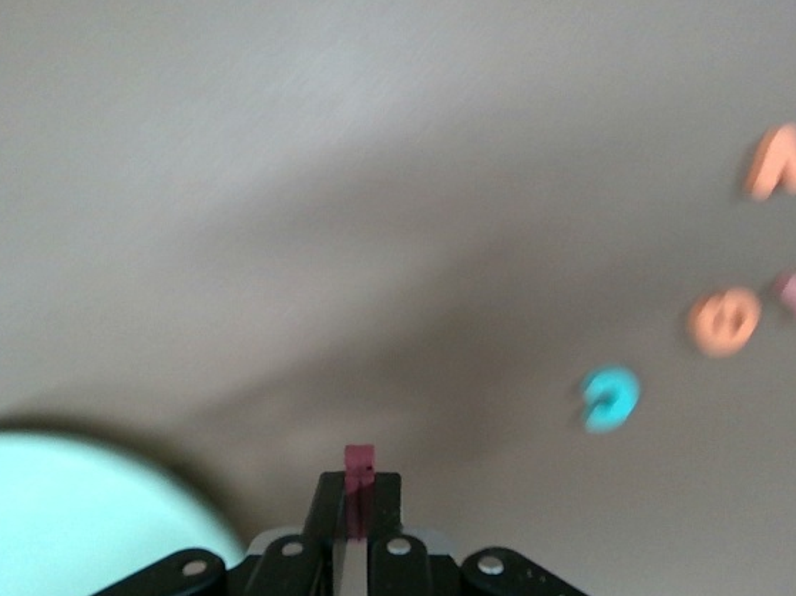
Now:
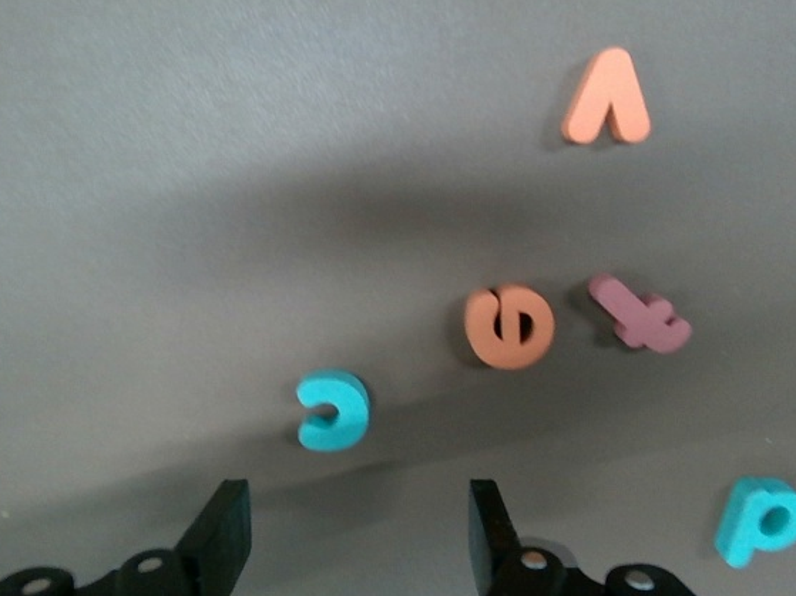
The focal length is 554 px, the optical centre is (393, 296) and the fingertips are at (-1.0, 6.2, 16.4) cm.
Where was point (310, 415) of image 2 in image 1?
[591, 400]
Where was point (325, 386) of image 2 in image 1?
[604, 377]
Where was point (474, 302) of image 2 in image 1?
[703, 306]
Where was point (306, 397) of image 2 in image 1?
[594, 388]
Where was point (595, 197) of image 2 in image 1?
[775, 226]
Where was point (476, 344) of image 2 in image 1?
[707, 335]
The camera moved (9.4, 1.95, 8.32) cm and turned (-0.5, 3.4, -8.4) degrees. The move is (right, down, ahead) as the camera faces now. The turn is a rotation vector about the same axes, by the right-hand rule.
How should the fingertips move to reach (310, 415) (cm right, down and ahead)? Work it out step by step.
Same point in image 1: (591, 400)
Lens distortion: small
Without the rotation = (591, 400) rotated by (0.5, -3.4, 8.4) degrees = (538, 418)
Disparity in x = 538 - 310 = 228 px
Pixels from centre = 538 - 393 = 145 px
Depth = (focal length * move right - pixels from centre * move ahead) / disparity = (554 * 9.4 - 145 * 8.32) / 228 = (5207.6 - 1206.4) / 228 = 4001.2 / 228 = 17.5 cm
Right of the camera = (x - centre x) * depth / focal length = (310 - 393) * 17.5 / 554 = -2.6 cm
Down from the camera = (y - centre y) * depth / focal length = (415 - 296) * 17.5 / 554 = 3.8 cm
Offset = (right, down, depth) - fingertips = (-2.6, 3.8, 17.5) - (-1.0, 6.2, 16.4) = (-1.6, -2.4, 1.1) cm
Between the fingers? no
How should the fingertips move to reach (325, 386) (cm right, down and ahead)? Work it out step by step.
Same point in image 1: (604, 377)
Lens distortion: small
Without the rotation = (604, 377) rotated by (0.5, -3.4, 8.4) degrees = (554, 397)
Disparity in x = 554 - 325 = 229 px
Pixels from centre = 554 - 393 = 161 px
Depth = (focal length * move right - pixels from centre * move ahead) / disparity = (554 * 9.4 - 161 * 8.32) / 229 = (5207.6 - 1339.52) / 229 = 3868.08 / 229 = 16.9 cm
Right of the camera = (x - centre x) * depth / focal length = (325 - 393) * 16.9 / 554 = -2.1 cm
Down from the camera = (y - centre y) * depth / focal length = (386 - 296) * 16.9 / 554 = 2.7 cm
Offset = (right, down, depth) - fingertips = (-2.1, 2.7, 16.9) - (-1.0, 6.2, 16.4) = (-1.1, -3.5, 0.5) cm
Between the fingers? no
